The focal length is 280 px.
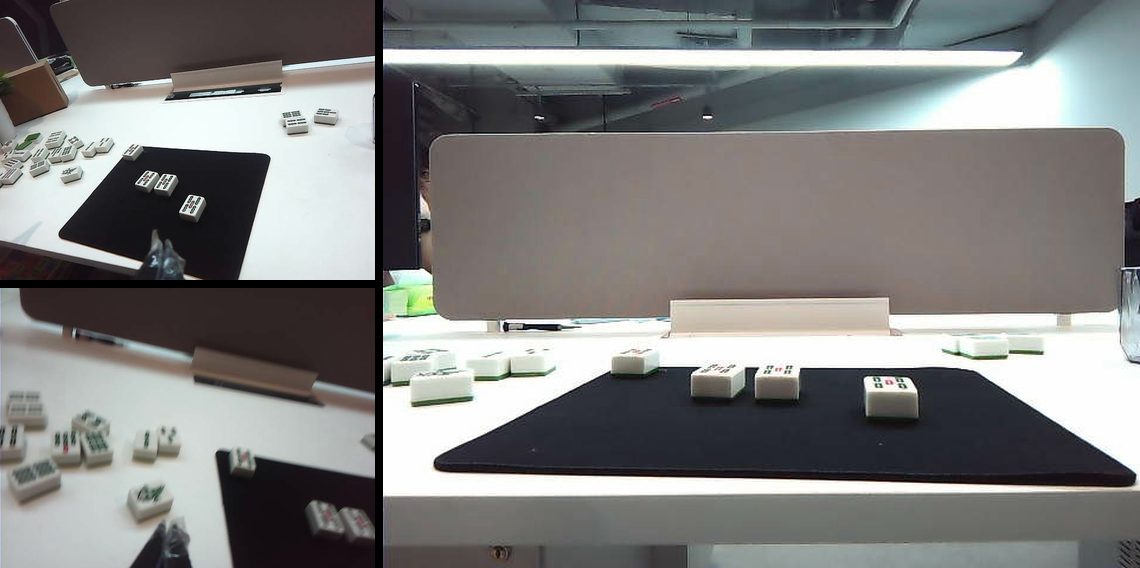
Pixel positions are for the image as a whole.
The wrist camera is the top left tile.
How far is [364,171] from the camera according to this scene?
490mm

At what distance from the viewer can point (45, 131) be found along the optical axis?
971 mm

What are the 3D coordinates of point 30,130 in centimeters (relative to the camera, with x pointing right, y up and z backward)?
(-56.7, 3.4, -101.3)

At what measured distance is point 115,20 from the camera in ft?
3.097

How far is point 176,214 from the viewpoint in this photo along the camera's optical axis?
20.23 inches

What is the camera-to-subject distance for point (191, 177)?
58.7cm

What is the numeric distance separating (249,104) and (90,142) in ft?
1.571

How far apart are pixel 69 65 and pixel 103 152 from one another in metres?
1.073

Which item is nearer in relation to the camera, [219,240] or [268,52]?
[219,240]

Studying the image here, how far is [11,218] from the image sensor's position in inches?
24.72

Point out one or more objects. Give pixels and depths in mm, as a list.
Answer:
- cardboard box (33, 89): 1040 mm

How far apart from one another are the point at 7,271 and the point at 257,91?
1371mm

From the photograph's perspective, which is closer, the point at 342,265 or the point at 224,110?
the point at 342,265

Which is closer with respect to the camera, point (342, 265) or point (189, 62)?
point (342, 265)

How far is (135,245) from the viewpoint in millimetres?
482

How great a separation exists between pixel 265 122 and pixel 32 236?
574 millimetres

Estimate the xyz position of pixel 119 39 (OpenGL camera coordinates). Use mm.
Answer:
(-241, 358, -989)

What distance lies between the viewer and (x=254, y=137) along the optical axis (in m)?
0.648
